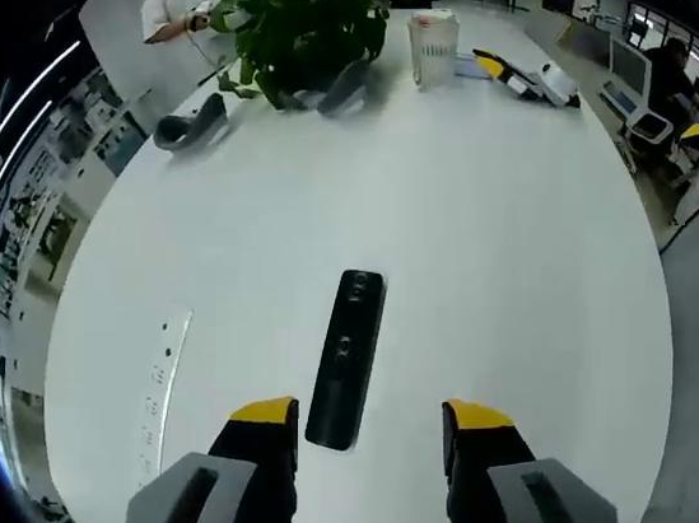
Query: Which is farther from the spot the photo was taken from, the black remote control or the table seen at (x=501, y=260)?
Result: I'd go with the table.
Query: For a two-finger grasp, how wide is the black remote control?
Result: Maybe 0.041 meters.
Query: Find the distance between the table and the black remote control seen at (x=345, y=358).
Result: I'd say 0.165 meters.
